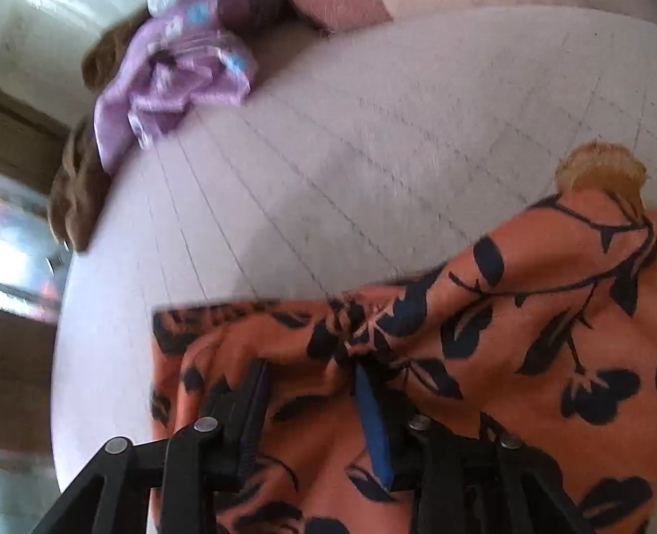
What's the depth to point (249, 205) (cm)? Use a full sentence.
Seen from the camera, point (249, 205) lies at a depth of 20.0 cm.
More than 48 cm between the camera and point (200, 215)?
no
Please determine how far apart point (232, 139) and point (217, 418) are. Answer in cm. Use a full sentence.
Between point (232, 139) and point (217, 418), the distance is 23.5 cm.
Say the depth of point (526, 395). Answer in cm. Use a full sentence.
From the look of it, point (526, 395) is 7.9 cm from the camera.
